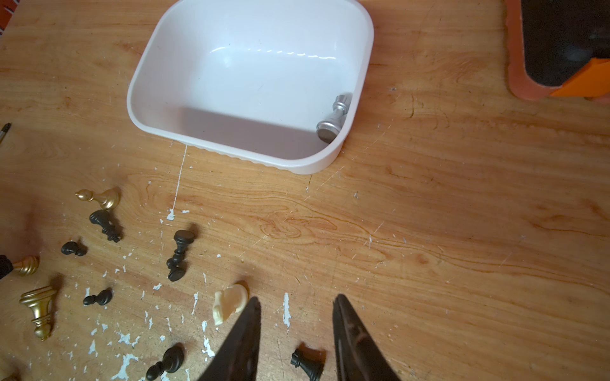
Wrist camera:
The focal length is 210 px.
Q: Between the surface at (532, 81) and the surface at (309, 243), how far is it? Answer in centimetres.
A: About 23.7 cm, straight-line.
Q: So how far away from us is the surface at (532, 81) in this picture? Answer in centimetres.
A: Roughly 18.1 cm from the viewpoint.
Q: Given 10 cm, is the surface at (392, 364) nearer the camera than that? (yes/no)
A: No.
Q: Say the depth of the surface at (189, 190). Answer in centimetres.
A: 26.9 cm from the camera.
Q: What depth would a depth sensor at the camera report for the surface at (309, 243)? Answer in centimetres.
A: It's 22.1 cm away.
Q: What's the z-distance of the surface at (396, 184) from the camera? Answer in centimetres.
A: Its depth is about 21.6 cm.
